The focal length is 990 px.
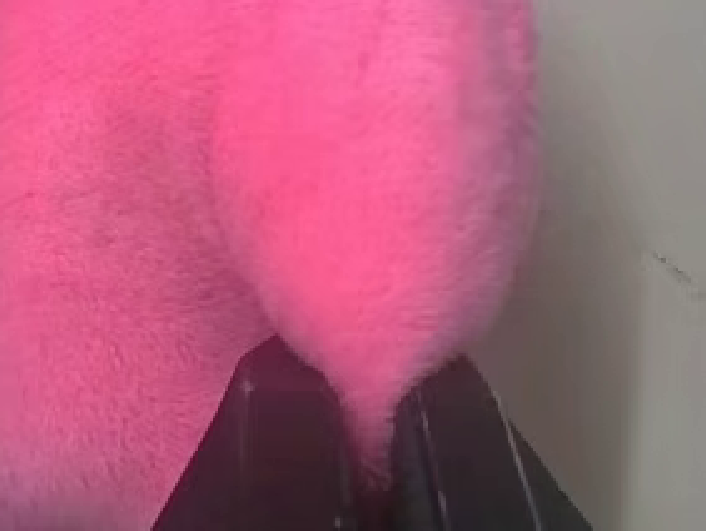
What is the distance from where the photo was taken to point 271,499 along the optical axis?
2.57 inches

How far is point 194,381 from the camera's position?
0.324ft

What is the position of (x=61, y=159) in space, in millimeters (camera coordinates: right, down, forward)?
(-31, -11, 102)

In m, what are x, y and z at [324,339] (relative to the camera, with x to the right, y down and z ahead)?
(-0.002, 0.006, 0.077)

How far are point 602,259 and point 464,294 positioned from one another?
0.226 ft

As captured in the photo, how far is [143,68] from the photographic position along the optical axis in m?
0.098

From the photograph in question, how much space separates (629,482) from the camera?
0.127 metres

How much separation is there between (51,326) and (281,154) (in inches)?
1.46

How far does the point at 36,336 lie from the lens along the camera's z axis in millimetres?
106

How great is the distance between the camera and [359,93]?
0.266 ft

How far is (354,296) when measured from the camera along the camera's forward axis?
0.076 m

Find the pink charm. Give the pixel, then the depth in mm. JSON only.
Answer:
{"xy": [231, 141], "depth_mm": 91}

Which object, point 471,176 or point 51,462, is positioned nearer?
point 471,176

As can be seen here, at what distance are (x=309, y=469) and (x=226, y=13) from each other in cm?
4.6

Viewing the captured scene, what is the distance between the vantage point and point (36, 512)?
11.4 centimetres

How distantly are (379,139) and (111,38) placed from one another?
0.037m
